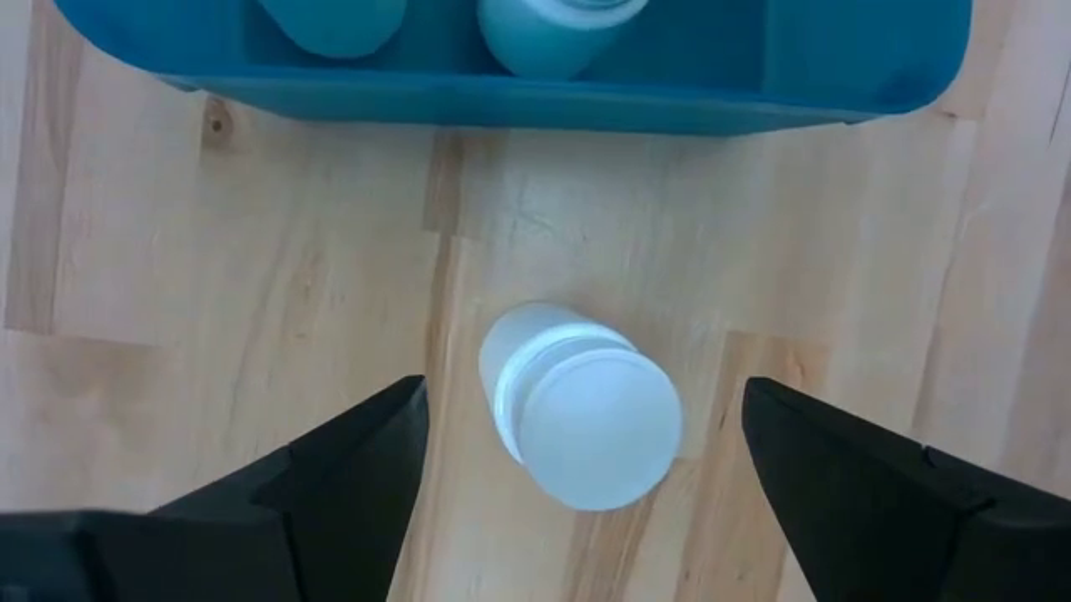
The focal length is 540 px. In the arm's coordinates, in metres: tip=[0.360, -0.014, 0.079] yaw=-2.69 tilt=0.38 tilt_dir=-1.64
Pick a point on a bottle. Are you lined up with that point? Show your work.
Bottle: at (340, 27)
Where the gripper would land: (570, 386)
Error right in the image ≈ -0.056 m
Error up in the image ≈ 0.095 m
Image right, in the arm's axes = (cos(yaw), sin(yaw)) = (cos(-2.69), sin(-2.69)) = (-0.900, -0.436)
Image up, in the arm's axes = (-sin(yaw), cos(yaw)) = (0.436, -0.900)
Move = error right × image right + error up × image up = -0.056 × (-0.900, -0.436) + 0.095 × (0.436, -0.900) = (0.092, -0.061) m
Goal = tip + move = (0.360, -0.014) + (0.092, -0.061) = (0.452, -0.075) m
Distance to move = √(0.092² + (-0.061)²) = 0.110 m
Lined up (within 0.02 m)? 0.110 ≥ 0.02, so no
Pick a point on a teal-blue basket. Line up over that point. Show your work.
Teal-blue basket: at (723, 67)
Where the gripper would land: (570, 386)
Error right in the image ≈ 0.074 m
Error up in the image ≈ 0.105 m
Image right, in the arm's axes = (cos(yaw), sin(yaw)) = (cos(-2.69), sin(-2.69)) = (-0.900, -0.436)
Image up, in the arm's axes = (-sin(yaw), cos(yaw)) = (0.436, -0.900)
Move = error right × image right + error up × image up = 0.074 × (-0.900, -0.436) + 0.105 × (0.436, -0.900) = (-0.021, -0.127) m
Goal = tip + move = (0.360, -0.014) + (-0.021, -0.127) = (0.339, -0.141) m
Distance to move = √((-0.021)² + (-0.127)²) = 0.129 m
Lined up before the move (within 0.02 m)? 0.129 ≥ 0.02, so no
